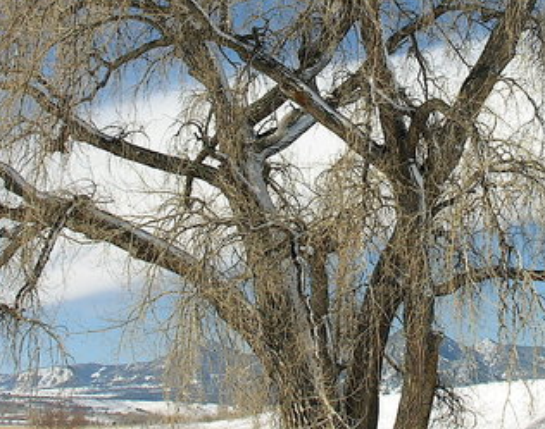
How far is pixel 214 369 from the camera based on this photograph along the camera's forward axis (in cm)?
1235

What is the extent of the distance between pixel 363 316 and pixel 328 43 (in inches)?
133

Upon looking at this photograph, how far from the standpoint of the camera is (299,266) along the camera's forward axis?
526 inches

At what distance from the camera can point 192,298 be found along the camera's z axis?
12057 mm

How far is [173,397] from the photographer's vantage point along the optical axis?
1208 cm

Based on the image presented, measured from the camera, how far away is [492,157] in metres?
11.1

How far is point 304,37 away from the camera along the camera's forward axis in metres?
13.3

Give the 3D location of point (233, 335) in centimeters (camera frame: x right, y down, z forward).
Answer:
(-44, 139, 1264)

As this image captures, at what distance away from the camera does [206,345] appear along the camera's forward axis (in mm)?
12229

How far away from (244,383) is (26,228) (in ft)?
10.7

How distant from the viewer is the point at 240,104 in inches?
520

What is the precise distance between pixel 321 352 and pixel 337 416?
85 cm

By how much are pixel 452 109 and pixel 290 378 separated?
3948 mm

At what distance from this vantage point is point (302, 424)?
13603mm

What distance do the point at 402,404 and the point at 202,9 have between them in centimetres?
545

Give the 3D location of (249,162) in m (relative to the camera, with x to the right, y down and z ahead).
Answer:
(-0.30, -0.67, 13.79)

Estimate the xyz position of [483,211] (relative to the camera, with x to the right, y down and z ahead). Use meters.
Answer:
(2.16, -0.03, 10.87)

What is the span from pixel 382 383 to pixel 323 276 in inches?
79.0
